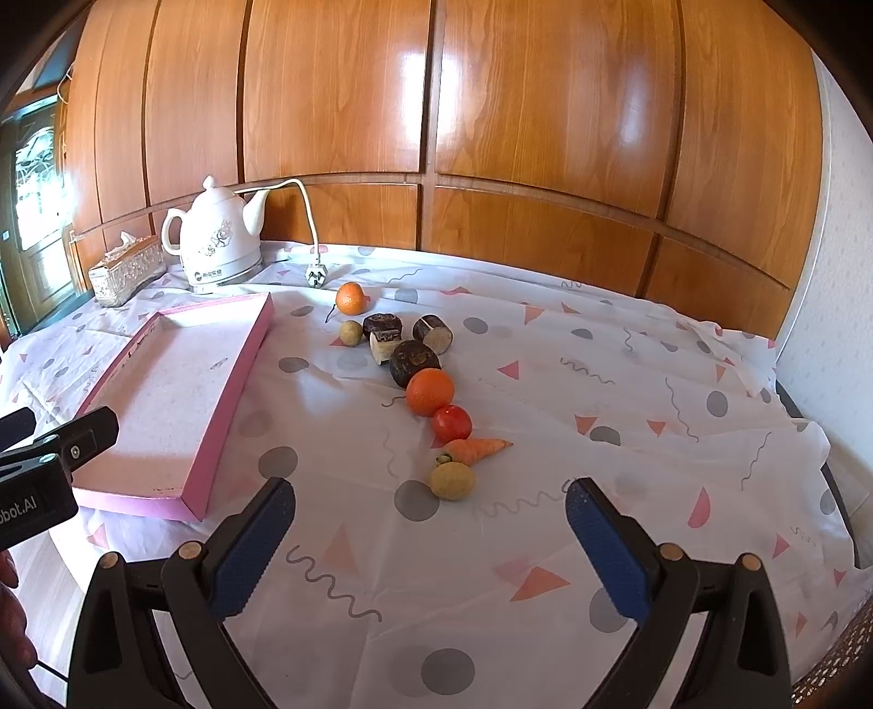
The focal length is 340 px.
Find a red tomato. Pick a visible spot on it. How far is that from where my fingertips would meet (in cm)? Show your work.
Where the fingertips would meet: at (432, 472), depth ≈ 12.9 cm
Red tomato: at (452, 424), depth ≈ 24.7 cm
Ahead = object depth - fingertip depth = 24.7 - 12.9 = 11.8 cm
Right of the fingertips ≈ 1.6 cm
Down from the fingertips ≈ -0.4 cm
Total distance = sqrt(ahead^2 + right^2 + down^2) = sqrt(11.8^2 + 1.6^2 + (-0.4)^2) = 11.9 cm
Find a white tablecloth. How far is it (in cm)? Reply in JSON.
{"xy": [545, 338], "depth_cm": 38.9}
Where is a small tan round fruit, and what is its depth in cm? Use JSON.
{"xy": [350, 332], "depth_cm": 33.7}
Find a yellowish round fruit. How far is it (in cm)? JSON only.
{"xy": [452, 480], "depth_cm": 20.8}
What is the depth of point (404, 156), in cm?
44.2
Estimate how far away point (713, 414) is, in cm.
26.6
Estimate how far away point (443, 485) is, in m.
0.208
